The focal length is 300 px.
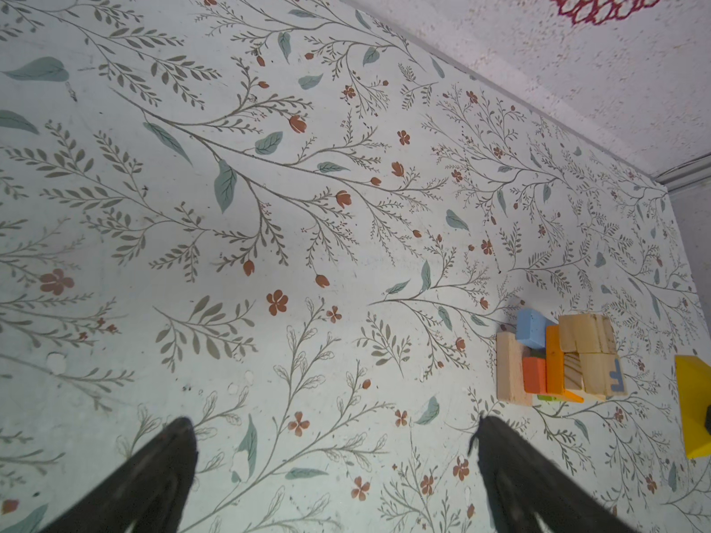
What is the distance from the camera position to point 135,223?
7.47 inches

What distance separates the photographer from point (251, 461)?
187mm

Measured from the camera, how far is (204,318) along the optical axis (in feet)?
0.64

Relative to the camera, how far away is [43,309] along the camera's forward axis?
0.522 feet

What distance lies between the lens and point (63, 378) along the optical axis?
156 millimetres

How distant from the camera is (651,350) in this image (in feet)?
1.42

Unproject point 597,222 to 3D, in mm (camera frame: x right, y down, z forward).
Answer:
(353, -61, 457)

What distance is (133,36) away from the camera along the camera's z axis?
0.719 feet

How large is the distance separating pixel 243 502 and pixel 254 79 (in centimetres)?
29.9

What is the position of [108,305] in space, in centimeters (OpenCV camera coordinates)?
(-14.9, 2.2, 17.3)

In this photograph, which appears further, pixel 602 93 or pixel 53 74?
pixel 602 93

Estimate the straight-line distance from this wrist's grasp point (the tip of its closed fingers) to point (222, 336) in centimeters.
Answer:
13.3

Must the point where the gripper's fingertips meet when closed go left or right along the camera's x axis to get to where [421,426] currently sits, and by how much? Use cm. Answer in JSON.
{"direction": "right", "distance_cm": 5.8}

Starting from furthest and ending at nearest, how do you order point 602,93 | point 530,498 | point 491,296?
point 602,93 → point 491,296 → point 530,498

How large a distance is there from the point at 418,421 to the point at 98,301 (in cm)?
23.9

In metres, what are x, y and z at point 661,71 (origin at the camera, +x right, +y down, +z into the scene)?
(0.441, -0.263, 0.454)

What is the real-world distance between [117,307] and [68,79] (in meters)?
0.15

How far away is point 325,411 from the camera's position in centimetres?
21.6

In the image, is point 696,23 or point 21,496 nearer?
point 21,496

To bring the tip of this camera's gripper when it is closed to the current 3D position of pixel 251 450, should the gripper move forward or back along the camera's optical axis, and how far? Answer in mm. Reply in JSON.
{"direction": "forward", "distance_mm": 94}

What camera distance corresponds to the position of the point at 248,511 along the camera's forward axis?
18.0cm

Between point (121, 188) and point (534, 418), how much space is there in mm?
398

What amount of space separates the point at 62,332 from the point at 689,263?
0.85m

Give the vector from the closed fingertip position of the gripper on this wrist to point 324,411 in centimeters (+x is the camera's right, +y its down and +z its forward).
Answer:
(-1.8, 4.7, 12.0)

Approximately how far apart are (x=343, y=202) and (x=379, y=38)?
0.21m

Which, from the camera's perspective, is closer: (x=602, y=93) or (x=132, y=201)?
(x=132, y=201)

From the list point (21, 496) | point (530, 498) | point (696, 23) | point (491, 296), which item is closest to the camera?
point (530, 498)
